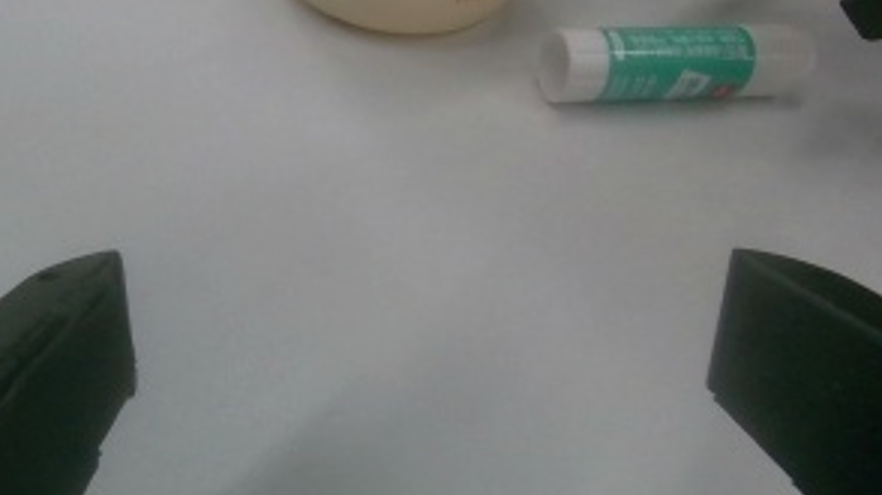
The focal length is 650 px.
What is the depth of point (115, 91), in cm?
21.4
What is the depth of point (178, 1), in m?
0.252
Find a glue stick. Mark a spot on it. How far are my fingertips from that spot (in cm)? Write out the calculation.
Where the fingertips would meet: pixel (413, 280), depth ≈ 11.4 cm
Glue stick: pixel (739, 61), depth ≈ 22.5 cm
Forward = object depth − fingertip depth = 22.5 − 11.4 = 11.1 cm
Right of the fingertips ≈ 12.3 cm
Down from the fingertips ≈ -6.9 cm
Total distance = √(forward² + right² + down²) = √(11.1² + 12.3² + (-6.9)²) = 17.9 cm
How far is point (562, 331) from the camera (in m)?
0.169
